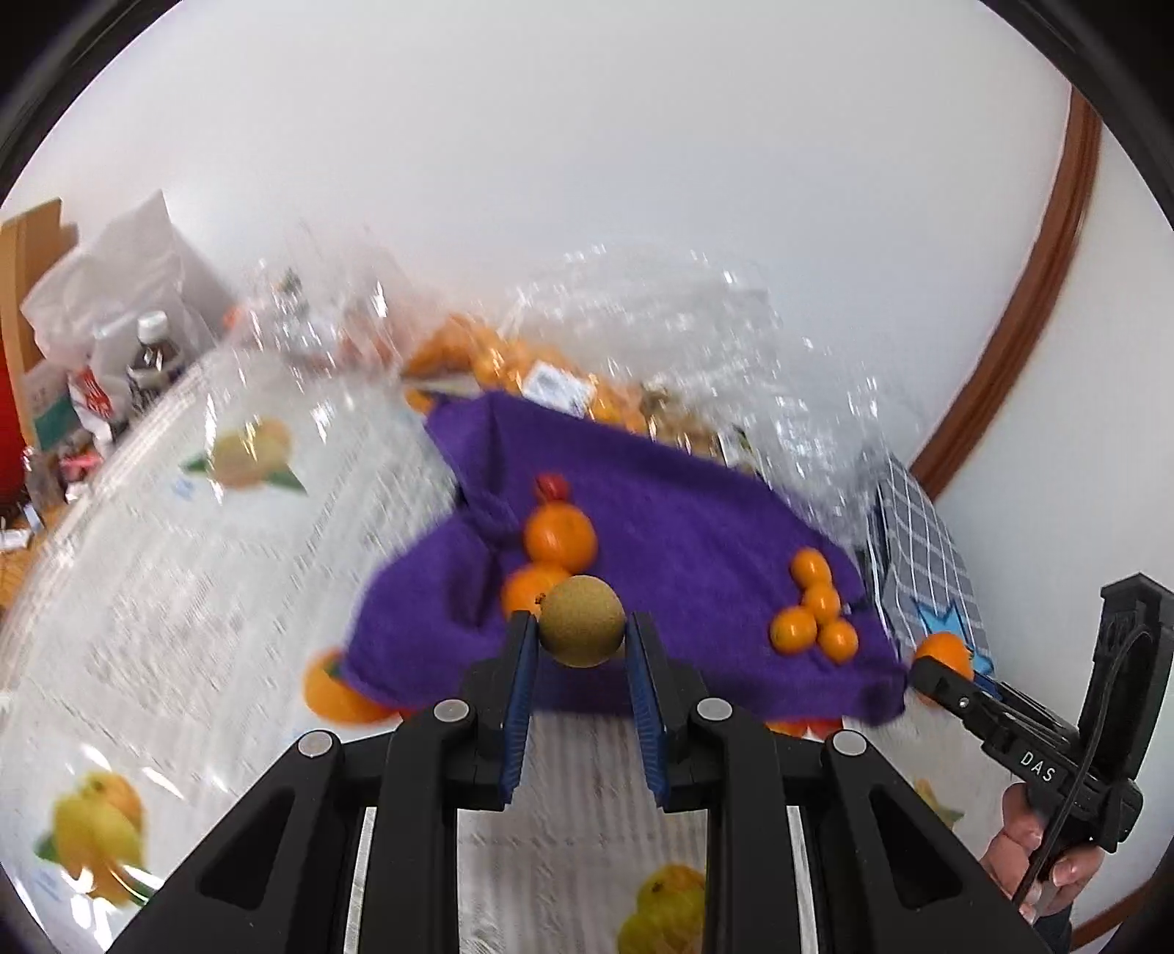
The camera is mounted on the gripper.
the small yellow-green fruit at <580, 627> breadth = 23 mm
the purple towel vs the small yellow-green fruit at <580, 627> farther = the purple towel
